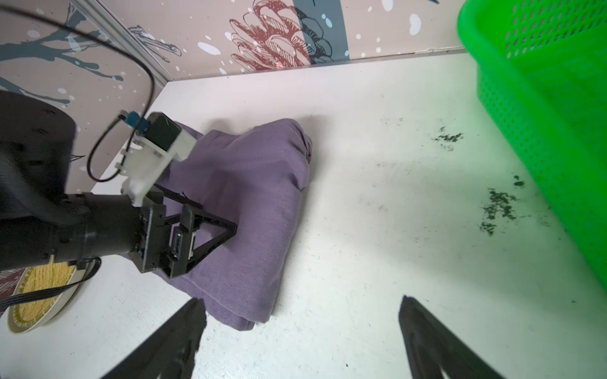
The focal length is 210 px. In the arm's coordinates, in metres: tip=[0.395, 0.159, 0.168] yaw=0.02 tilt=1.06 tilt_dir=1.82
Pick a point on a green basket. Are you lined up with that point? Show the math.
Green basket: at (536, 44)
Spot straight below the gripper: (359, 319)
Gap right in the picture ≈ 0.238 m
Gap up in the picture ≈ 0.250 m
Picture right, in the arm's axes = (cos(yaw), sin(yaw)) = (cos(0.02), sin(0.02)) = (1.000, 0.020)
Picture up, in the arm's axes = (-sin(yaw), cos(yaw)) = (-0.020, 1.000)
Move = gap right × picture right + gap up × picture up = 0.238 × (1.000, 0.020) + 0.250 × (-0.020, 1.000) = (0.233, 0.255) m
Goal = tip + move = (0.395, 0.159) + (0.233, 0.255) = (0.628, 0.414) m
Distance to move = √(0.233² + 0.255²) = 0.345 m
Lined up (within 0.02 m)? 0.345 ≥ 0.02, so no
